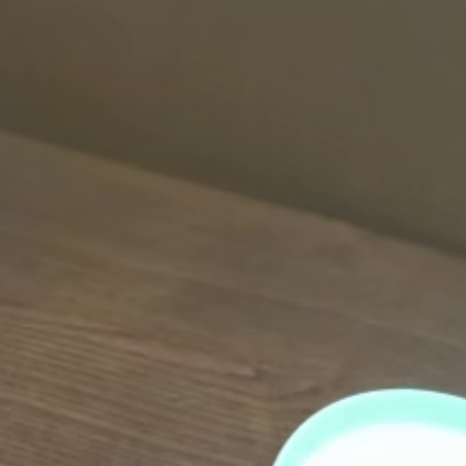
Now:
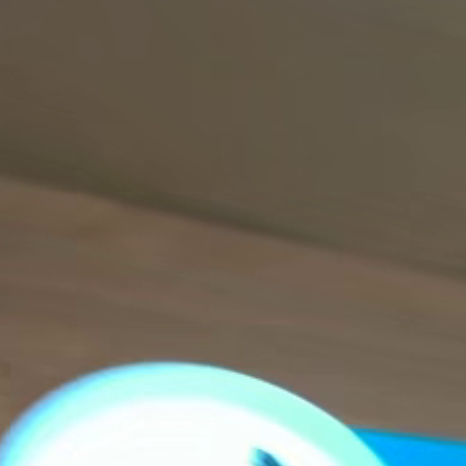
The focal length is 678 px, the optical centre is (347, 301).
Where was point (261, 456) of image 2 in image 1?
out of view
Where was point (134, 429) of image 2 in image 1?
[386, 449]
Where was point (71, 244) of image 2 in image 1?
[321, 265]
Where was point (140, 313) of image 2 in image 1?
[383, 335]
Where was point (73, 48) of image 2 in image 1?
[335, 84]
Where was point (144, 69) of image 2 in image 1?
[397, 103]
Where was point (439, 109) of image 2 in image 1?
out of view
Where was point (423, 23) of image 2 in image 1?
out of view
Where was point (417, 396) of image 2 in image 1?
out of view
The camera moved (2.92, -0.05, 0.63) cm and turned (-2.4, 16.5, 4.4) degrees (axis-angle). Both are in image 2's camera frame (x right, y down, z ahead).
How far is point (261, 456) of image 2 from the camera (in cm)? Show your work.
Match in image 1: out of view, so can't triangulate
Depth by eye ≈ 33.2 cm
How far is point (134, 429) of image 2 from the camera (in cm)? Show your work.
Match in image 1: (386, 449)
Lens distortion: small
Corrected for the turn = (386, 449) rotated by (2.4, -16.5, -4.4) degrees = (199, 427)
Disparity in x = 199 - 134 = 65 px
Pixels from centre = 199 - 347 = -148 px
Depth = (focal length · move right - pixels from centre · move ahead) / disparity = (678 · 2.92 - (-148) · 0.63) / 65 = (1979.76 - (-93.24)) / 65 = 2073 / 65 = 31.9 cm
